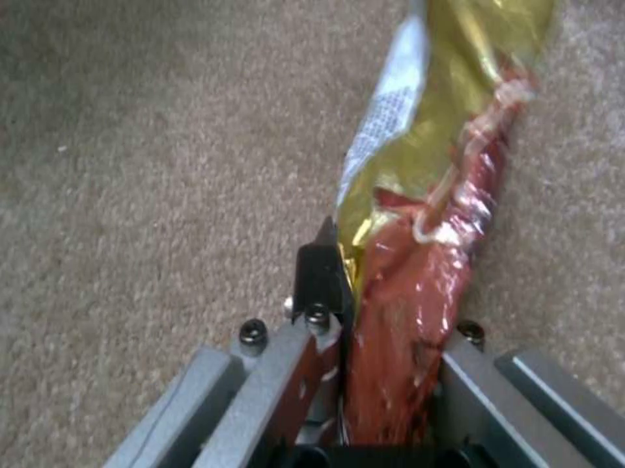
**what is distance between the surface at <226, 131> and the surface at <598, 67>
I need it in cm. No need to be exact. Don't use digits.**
Twenty-two centimetres.

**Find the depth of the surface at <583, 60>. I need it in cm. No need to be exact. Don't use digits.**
Nineteen centimetres.

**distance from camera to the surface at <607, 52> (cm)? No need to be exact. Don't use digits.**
Twenty centimetres.

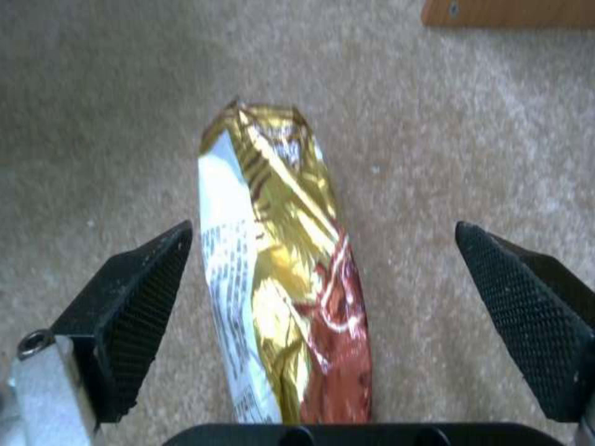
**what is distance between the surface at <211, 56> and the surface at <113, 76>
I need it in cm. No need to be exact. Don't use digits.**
Eleven centimetres.

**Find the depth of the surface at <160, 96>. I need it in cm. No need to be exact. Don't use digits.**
Thirty-three centimetres.

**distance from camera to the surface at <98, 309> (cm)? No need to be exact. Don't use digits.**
Seven centimetres.

